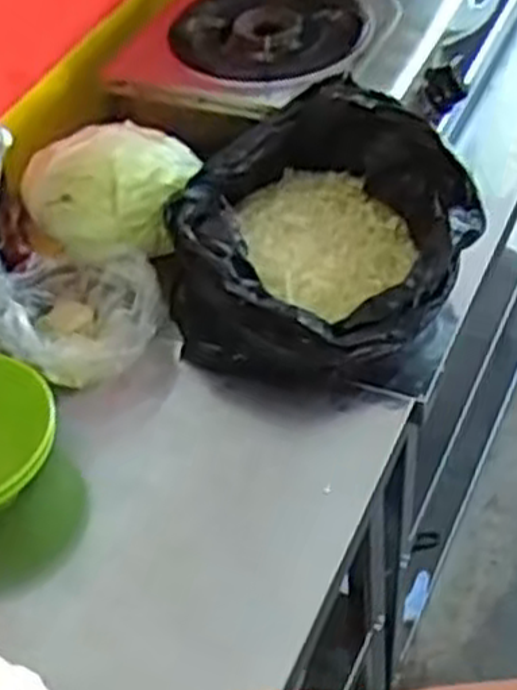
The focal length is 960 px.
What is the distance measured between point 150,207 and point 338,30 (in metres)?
0.287

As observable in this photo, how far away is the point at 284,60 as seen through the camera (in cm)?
105.2

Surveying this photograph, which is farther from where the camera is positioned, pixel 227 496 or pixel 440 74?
pixel 440 74

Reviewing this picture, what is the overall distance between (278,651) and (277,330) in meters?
0.277

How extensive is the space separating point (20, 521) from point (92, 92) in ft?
1.544

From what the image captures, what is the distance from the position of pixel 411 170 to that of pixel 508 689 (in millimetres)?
595

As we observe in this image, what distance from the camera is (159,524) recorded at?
795 mm

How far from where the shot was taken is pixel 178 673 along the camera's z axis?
77.0cm

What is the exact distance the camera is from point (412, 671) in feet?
4.784

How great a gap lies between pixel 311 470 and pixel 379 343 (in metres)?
0.133

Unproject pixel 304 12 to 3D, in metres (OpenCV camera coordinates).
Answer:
(0.052, -0.351, 1.111)

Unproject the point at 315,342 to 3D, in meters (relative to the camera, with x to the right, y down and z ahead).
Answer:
(0.050, 0.000, 0.848)

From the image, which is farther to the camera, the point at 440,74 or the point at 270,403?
the point at 440,74

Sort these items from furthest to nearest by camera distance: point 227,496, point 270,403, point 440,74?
point 440,74 → point 270,403 → point 227,496

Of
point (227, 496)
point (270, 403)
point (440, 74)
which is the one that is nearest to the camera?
point (227, 496)

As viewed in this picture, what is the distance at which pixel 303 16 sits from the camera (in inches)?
43.23

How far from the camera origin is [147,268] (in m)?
0.907

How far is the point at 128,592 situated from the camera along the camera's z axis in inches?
30.69

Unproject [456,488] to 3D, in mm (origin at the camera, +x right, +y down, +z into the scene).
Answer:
(336, 242, 1594)

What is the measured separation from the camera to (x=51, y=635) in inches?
29.84

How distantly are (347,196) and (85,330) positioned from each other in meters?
0.290

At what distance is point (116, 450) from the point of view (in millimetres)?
909
